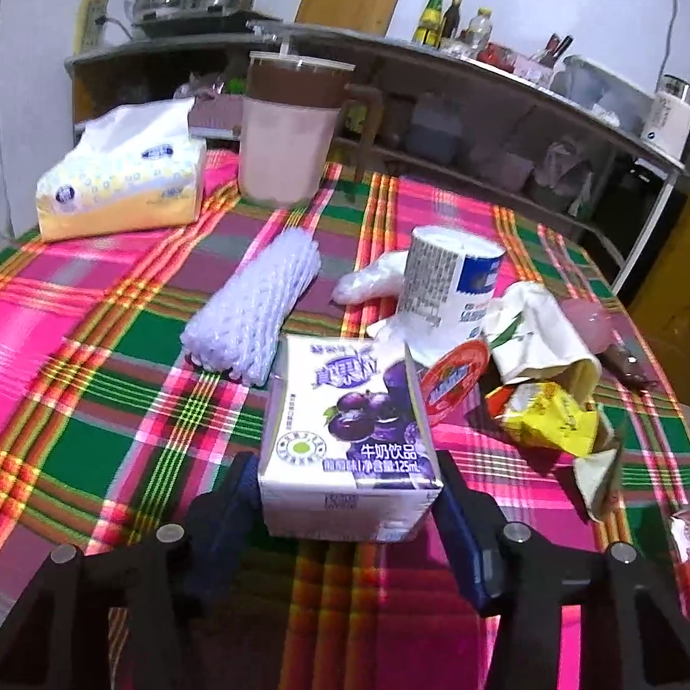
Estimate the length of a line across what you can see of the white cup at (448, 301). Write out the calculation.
True size ≈ 4.3 cm
Edge pixels: (403, 289), (486, 311)
Size in the image = √((486 − 403)² + (311 − 289)²) = 86 px
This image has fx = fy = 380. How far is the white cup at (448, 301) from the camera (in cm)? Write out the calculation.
Depth = focal length × true size / size in the image = 380 × 4.3 / 86 = 19.0 cm
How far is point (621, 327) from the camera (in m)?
0.297
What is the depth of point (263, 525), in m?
0.128
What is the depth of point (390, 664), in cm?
9.8
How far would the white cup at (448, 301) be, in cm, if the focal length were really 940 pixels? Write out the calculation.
Depth = focal length × true size / size in the image = 940 × 4.3 / 86 = 47.0 cm
